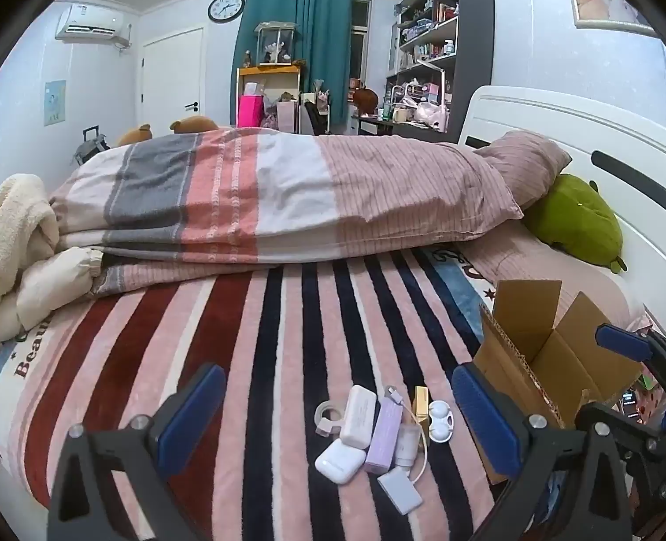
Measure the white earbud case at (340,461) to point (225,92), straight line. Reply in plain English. Around 318.4 centimetres, point to point.
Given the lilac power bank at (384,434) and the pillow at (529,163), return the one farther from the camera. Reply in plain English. My answer is the pillow.
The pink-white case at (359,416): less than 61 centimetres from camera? yep
